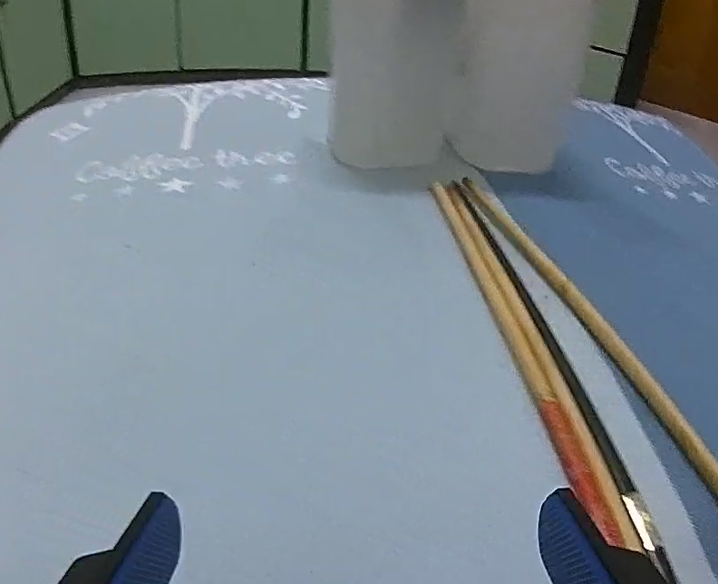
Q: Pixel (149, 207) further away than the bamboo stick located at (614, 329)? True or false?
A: true
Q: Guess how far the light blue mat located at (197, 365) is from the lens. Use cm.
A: 19.3 cm
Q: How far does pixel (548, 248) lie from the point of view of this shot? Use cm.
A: 26.8 cm
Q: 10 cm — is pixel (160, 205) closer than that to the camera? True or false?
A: false
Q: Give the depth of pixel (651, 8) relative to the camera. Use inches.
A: 60.9 in
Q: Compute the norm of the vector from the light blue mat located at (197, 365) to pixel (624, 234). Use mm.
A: 236 mm
